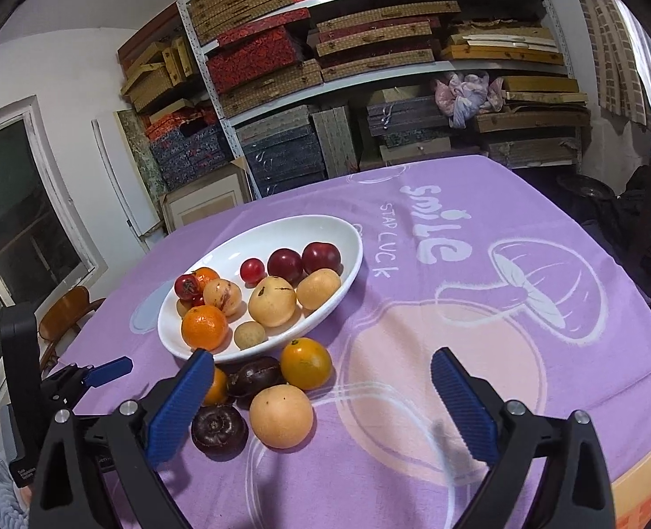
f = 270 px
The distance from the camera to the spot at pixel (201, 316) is 23.4 centimetres.
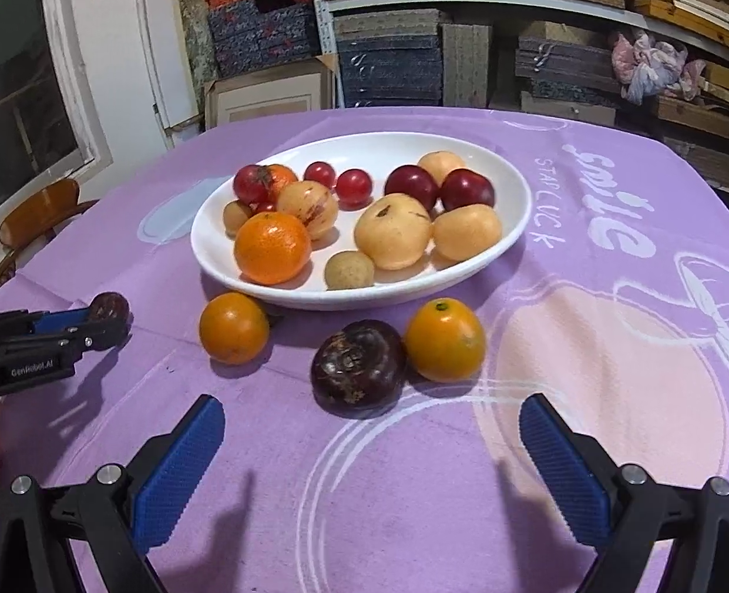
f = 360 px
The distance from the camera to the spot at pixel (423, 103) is 120.8 centimetres.
